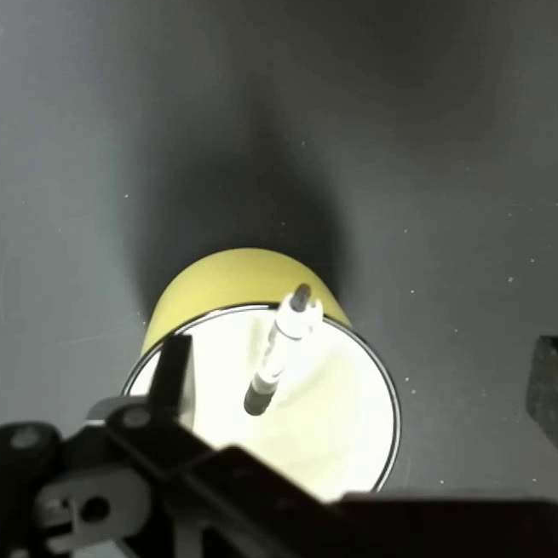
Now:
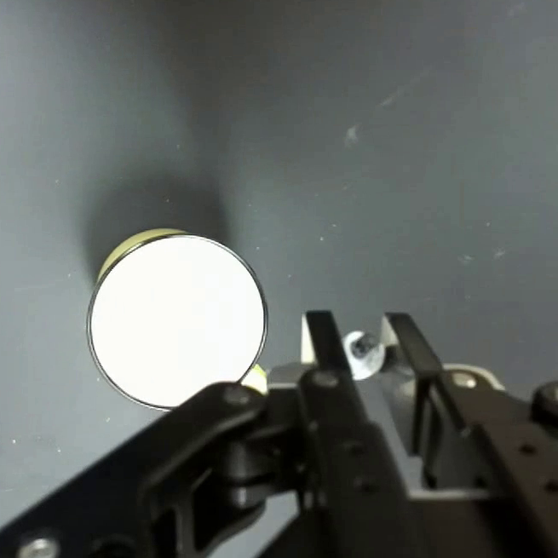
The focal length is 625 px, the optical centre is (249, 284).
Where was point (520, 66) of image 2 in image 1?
out of view
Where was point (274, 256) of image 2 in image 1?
[425, 301]
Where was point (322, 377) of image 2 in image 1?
on the gripper
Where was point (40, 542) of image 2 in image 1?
on the gripper
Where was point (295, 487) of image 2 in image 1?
on the gripper
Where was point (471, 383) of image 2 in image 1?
on the gripper
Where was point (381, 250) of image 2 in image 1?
out of view
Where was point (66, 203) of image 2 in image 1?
[123, 225]
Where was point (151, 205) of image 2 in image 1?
[246, 228]
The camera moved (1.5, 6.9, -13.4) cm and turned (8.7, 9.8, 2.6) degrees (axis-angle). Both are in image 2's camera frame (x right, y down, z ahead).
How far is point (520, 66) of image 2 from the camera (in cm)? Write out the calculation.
Match in image 1: out of view, so can't triangulate
Depth ~ 44.6 cm
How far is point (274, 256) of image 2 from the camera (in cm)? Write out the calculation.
Match in image 1: (425, 301)
Lens distortion: small
With the camera's turn undone = (425, 301) rotated by (-8.7, -9.8, -2.6) degrees = (318, 390)
Shift in y = 390 - 256 = 134 px
Pixels from centre = 390 - 284 = 106 px
Depth = (focal length * move down - pixels from centre * move ahead) / shift = (625 * 6.9 - 106 * (-13.4)) / 134 = (4312.5 - (-1420.4)) / 134 = 5732.9 / 134 = 42.8 cm
